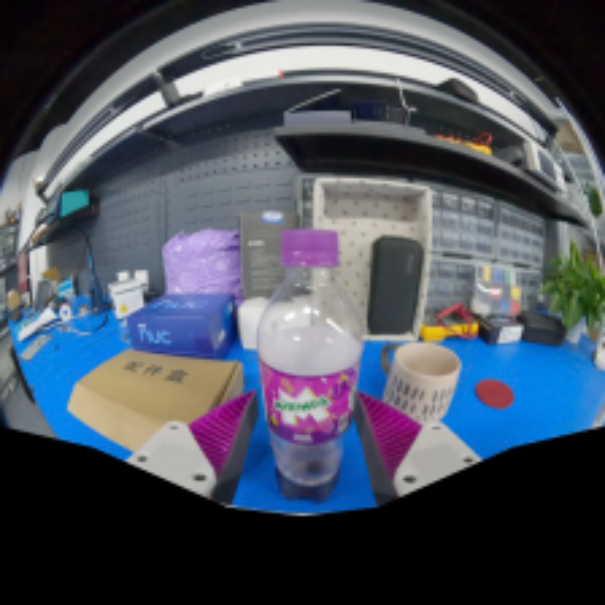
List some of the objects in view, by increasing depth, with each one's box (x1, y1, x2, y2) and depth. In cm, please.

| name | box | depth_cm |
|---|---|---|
| purple-capped plastic bottle | [257, 230, 362, 502] | 10.8 |
| brown cardboard box | [68, 351, 243, 451] | 20.5 |
| beige patterned mug | [381, 343, 462, 424] | 23.2 |
| blue NUC box | [127, 294, 235, 359] | 37.0 |
| black rectangular case | [367, 238, 424, 335] | 45.8 |
| dark gray box | [240, 211, 300, 300] | 49.6 |
| purple plastic bag | [162, 230, 243, 305] | 52.2 |

